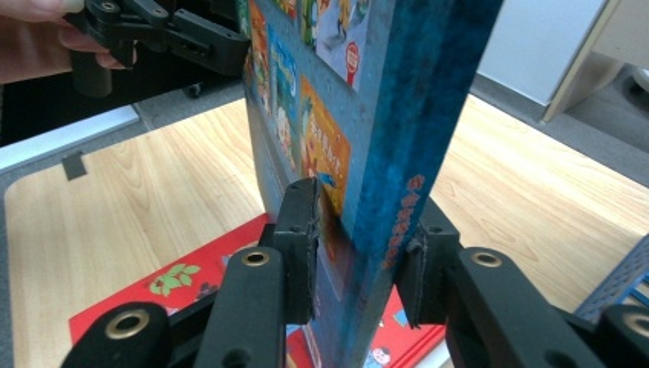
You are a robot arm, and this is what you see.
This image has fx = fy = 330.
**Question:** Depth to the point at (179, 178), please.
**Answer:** Approx. 15.3 in.

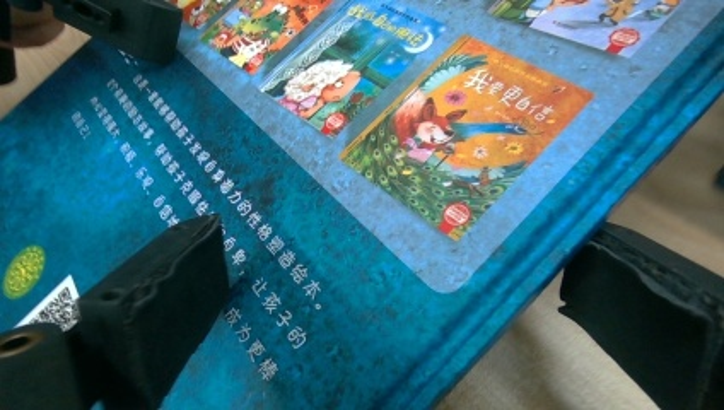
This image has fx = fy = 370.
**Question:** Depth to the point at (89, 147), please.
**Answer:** Approx. 5.4 in.

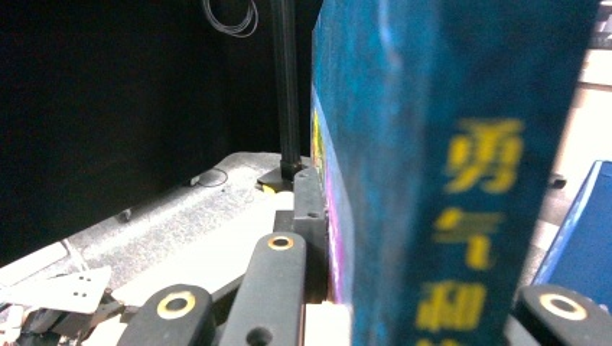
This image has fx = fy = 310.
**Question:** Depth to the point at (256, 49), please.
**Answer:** Approx. 58.9 in.

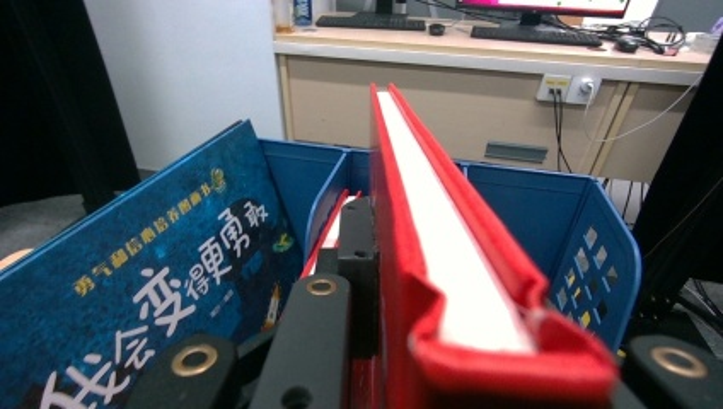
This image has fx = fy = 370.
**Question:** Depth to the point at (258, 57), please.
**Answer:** Approx. 53.4 in.

